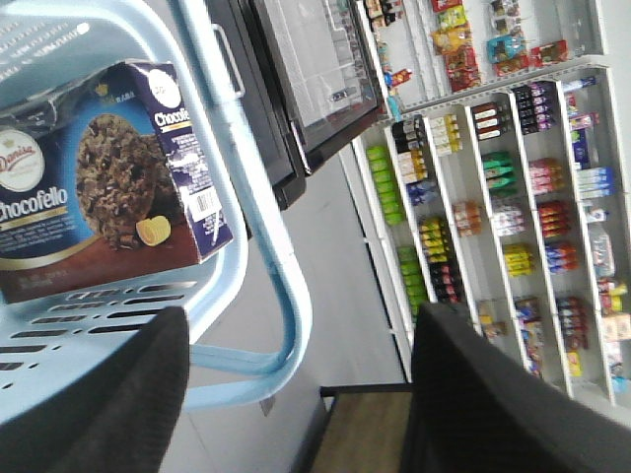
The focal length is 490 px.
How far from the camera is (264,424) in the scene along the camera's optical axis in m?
2.198

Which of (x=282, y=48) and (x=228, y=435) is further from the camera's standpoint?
(x=228, y=435)

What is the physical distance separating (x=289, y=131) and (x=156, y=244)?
0.622m

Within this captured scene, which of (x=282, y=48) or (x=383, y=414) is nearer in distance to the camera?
(x=282, y=48)

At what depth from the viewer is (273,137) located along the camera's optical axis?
831mm

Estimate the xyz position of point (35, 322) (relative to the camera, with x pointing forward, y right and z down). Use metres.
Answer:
(0.325, -0.178, 0.072)

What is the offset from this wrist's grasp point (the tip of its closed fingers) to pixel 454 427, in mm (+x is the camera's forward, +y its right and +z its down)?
(-26, 29, 11)

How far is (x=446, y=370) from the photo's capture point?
9.7 cm

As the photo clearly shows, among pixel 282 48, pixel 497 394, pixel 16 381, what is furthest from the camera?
pixel 282 48

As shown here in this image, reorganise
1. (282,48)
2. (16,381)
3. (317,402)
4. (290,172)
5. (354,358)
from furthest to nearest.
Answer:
(354,358)
(317,402)
(282,48)
(290,172)
(16,381)

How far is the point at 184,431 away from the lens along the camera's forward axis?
1.721m

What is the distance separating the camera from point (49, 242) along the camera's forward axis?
317 mm

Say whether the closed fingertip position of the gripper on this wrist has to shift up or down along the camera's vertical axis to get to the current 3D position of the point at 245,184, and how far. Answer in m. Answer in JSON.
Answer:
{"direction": "up", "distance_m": 0.040}

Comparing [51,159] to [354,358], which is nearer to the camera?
[51,159]

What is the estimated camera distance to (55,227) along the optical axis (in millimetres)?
313

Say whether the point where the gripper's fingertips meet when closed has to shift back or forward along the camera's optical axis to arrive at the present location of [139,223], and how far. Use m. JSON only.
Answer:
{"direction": "forward", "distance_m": 0.173}

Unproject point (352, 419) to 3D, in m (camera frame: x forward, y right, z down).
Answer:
(2.474, 0.245, 1.037)

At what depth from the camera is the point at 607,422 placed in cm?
7.0

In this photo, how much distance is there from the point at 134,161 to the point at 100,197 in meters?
0.035

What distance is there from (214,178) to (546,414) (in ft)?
0.893

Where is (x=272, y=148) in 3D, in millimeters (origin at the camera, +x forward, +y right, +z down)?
(816, -53, -112)

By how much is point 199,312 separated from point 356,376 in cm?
326.4

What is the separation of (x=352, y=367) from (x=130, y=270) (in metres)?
3.201

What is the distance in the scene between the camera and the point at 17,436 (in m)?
0.065

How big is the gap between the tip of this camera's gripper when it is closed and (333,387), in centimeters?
281.2

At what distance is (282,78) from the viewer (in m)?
0.914

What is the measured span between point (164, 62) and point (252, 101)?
0.491m
